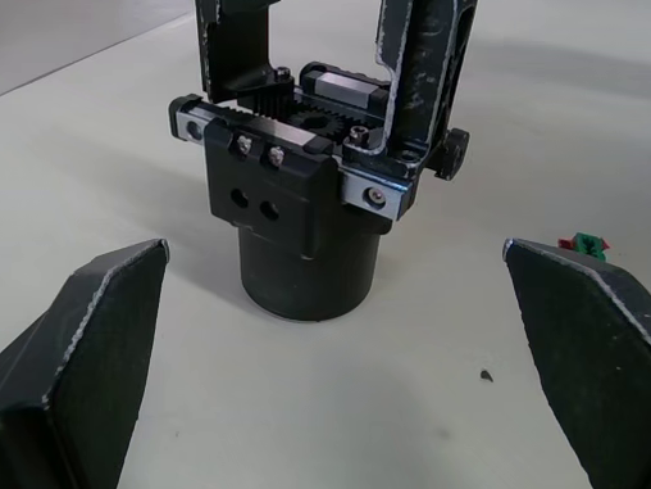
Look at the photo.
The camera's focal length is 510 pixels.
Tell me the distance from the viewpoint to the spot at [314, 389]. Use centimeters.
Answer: roughly 15.2 cm
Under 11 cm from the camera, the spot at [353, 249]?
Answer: no
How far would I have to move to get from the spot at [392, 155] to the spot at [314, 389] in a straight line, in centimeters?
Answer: roughly 7.4 cm
